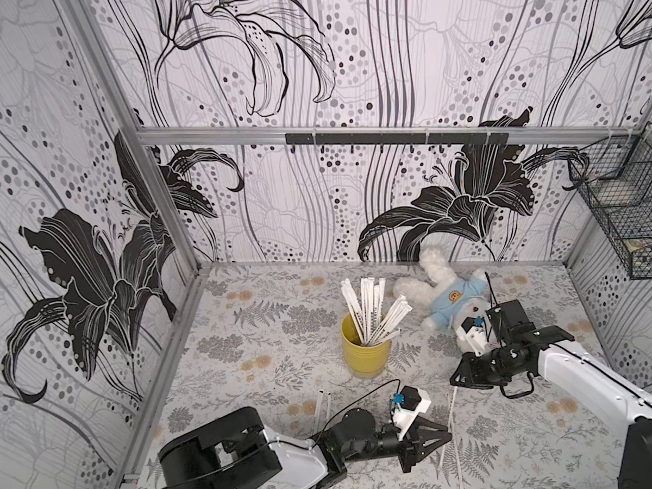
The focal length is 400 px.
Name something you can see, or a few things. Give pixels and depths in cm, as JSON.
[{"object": "horizontal aluminium back bar", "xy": [387, 135], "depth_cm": 94.9}, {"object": "black hook rail", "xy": [289, 138], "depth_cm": 92.0}]
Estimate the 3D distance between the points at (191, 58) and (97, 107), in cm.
22.0
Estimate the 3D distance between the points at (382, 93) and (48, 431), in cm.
94.4
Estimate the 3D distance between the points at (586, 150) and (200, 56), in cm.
89.5
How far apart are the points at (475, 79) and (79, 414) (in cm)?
107.9
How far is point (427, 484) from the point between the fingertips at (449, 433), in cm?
15.7
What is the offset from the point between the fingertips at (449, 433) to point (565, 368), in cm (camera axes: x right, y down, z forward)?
12.8, -15.3, -18.0
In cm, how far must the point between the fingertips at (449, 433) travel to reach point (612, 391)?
31.8
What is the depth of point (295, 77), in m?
0.859
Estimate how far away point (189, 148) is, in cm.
98.4
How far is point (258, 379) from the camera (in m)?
0.989
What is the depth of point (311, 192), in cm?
108.6
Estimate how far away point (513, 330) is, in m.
0.702
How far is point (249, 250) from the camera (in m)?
1.237
